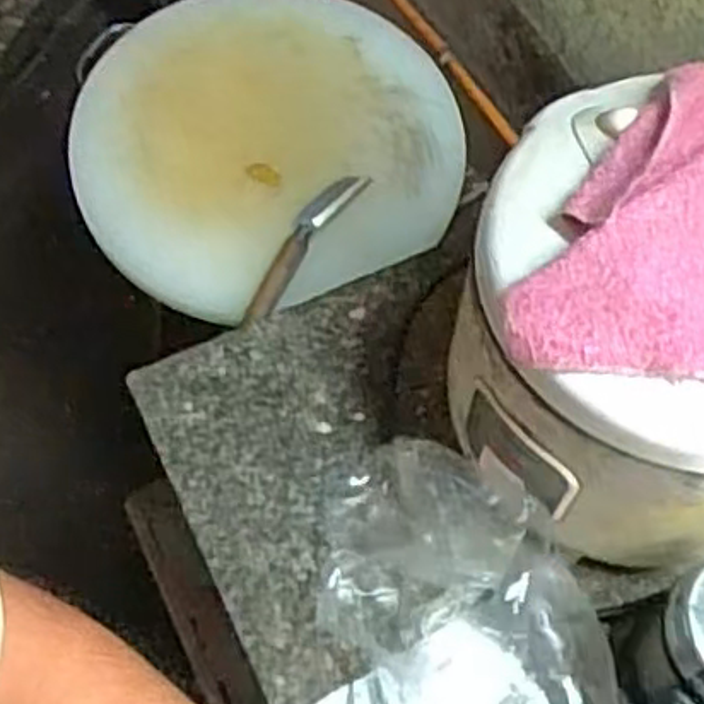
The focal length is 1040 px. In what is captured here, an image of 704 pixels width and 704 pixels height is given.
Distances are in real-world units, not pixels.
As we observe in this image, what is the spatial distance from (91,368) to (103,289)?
14.9 cm

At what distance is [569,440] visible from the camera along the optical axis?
582 millimetres

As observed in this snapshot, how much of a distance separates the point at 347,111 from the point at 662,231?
53.2 centimetres

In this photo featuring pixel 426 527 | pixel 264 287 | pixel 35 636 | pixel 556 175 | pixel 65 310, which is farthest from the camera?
pixel 65 310

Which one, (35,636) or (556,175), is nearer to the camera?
(35,636)

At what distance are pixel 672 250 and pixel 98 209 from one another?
1.913 ft

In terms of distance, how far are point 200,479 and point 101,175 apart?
0.340m

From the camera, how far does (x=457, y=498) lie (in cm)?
69.0

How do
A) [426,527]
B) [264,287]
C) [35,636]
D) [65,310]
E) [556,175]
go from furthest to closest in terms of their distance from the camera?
[65,310], [264,287], [426,527], [556,175], [35,636]

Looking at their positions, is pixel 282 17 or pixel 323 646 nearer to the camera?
pixel 323 646

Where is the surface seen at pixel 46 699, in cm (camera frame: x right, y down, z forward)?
(-11.5, 13.0, 40.1)

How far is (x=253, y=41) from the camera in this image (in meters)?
1.023

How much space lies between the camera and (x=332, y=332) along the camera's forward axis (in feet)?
2.669

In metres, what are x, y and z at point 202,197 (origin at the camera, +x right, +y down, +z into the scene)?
(-0.139, -0.144, 0.961)

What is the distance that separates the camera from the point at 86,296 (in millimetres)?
1911

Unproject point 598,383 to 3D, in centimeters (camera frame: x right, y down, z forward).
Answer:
(12.8, 1.6, 54.3)

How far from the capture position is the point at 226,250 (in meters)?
0.956

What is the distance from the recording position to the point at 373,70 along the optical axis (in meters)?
1.033

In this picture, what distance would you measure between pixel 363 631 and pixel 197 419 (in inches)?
7.69

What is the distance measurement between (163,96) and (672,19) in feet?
1.532

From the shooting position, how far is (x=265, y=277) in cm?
95.5

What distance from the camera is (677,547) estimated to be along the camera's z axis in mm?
661

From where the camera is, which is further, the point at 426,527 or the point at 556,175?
the point at 426,527
